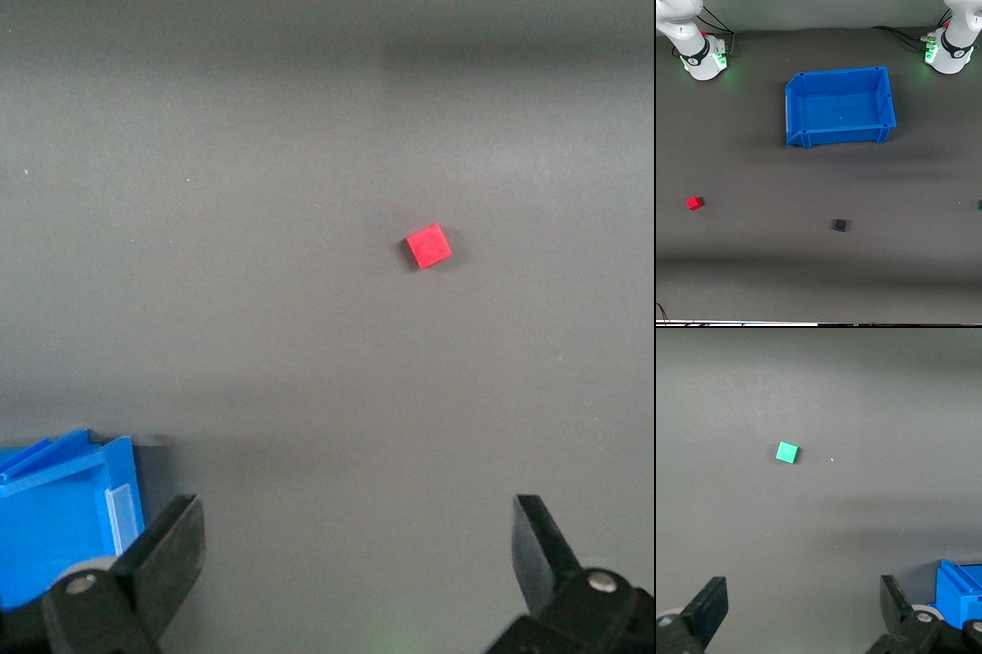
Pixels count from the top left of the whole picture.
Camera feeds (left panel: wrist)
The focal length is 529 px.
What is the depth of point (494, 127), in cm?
55.0
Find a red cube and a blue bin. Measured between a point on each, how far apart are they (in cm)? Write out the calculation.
Red cube: pixel (428, 247), depth ≈ 54.2 cm
Blue bin: pixel (39, 499), depth ≈ 62.8 cm
Offset in the image plane ≈ 54.2 cm
Depth offset = 62.8 - 54.2 = 8.6 cm
Distance = √(offset in the image plane² + depth offset²) = √(54.2² + 8.6²) = 54.9 cm
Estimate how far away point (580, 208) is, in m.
0.564
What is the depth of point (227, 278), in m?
0.586
